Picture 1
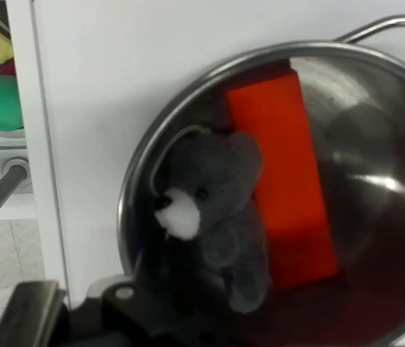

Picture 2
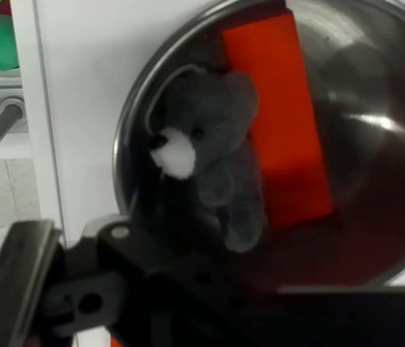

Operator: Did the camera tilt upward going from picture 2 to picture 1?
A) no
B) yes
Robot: B)
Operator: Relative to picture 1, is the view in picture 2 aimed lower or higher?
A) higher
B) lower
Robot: B)
